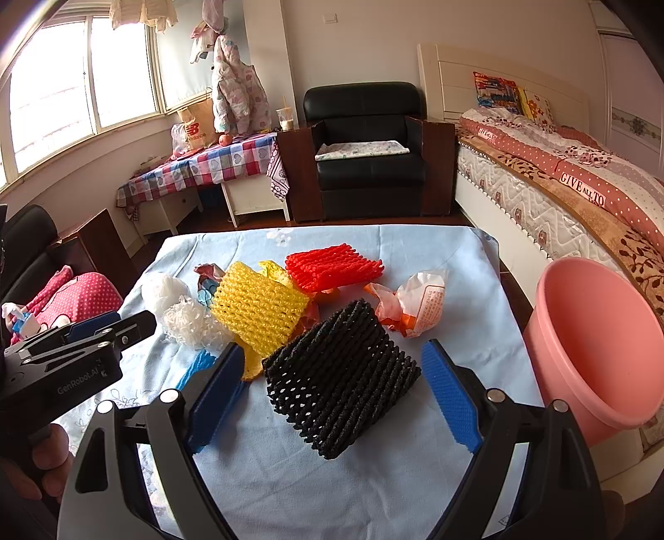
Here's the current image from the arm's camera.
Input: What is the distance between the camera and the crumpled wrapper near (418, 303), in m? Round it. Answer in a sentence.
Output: The distance from the camera to the crumpled wrapper near (418, 303) is 0.20 meters.
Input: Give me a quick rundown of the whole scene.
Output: It's a bright bedroom seen past gripper jaws with blue pads, with a light blue cloth-covered surface in front holding a pile of crumpled plastic and colourful mesh-like packing material. A bed is on the right, and a black armchair and a table with a checked cloth are at the back. Windows on the left let in daylight.
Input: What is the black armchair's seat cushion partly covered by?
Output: A light patterned cloth
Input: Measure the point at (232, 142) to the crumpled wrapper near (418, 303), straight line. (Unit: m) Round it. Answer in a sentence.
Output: A straight line from the point at (232, 142) to the crumpled wrapper near (418, 303) would be 1.54 meters long.
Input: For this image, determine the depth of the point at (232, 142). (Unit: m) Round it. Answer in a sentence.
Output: The camera sees the point at (232, 142) at a depth of 1.32 meters.
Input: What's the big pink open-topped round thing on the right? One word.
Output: Bin
